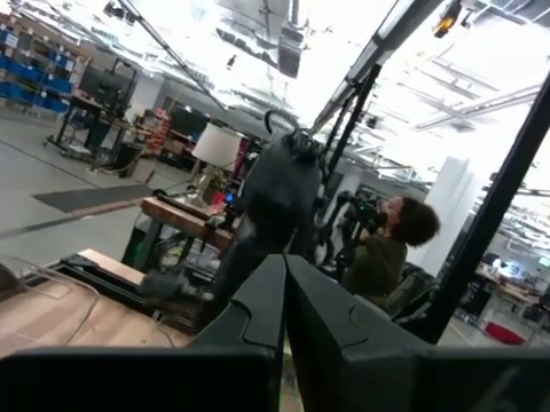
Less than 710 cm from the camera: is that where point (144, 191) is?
Yep.
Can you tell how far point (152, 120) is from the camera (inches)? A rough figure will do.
It's roughly 223 in from the lens.
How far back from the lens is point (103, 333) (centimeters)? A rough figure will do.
Maybe 63 cm.
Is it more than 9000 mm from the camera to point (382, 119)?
Nope.
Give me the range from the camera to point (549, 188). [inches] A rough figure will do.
Estimated at 188 in.
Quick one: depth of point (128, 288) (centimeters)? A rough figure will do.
79 cm or so.
